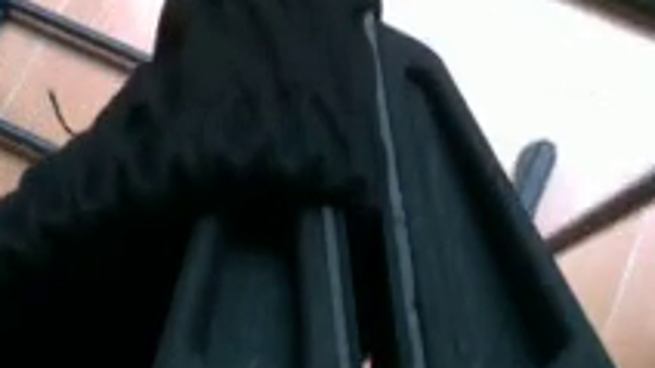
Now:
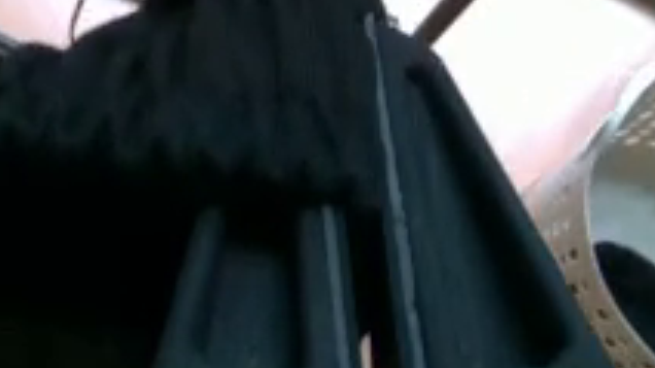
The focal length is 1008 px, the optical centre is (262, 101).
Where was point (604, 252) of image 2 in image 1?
out of view
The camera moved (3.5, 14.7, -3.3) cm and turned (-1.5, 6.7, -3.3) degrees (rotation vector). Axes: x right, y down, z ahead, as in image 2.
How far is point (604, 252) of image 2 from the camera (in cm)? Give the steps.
Match in image 1: out of view, so can't triangulate
Estimated depth: about 134.6 cm
